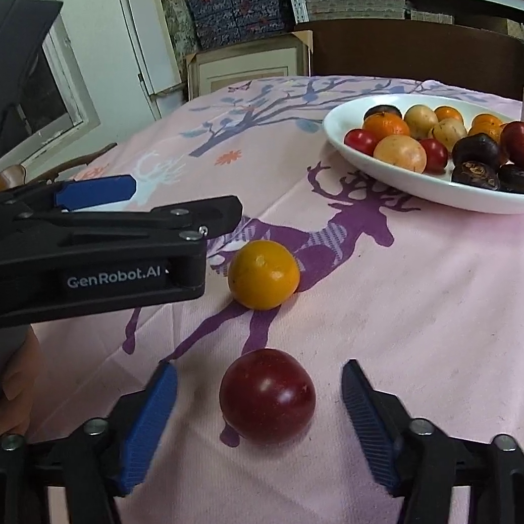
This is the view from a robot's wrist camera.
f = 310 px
(1) Not the length, the width: how wide is the orange fruit?
Solution: 37mm
(2) When you look at this picture and think about how far things are from the camera, which would you say is nearer, the orange fruit or the dark red plum?
Solution: The dark red plum
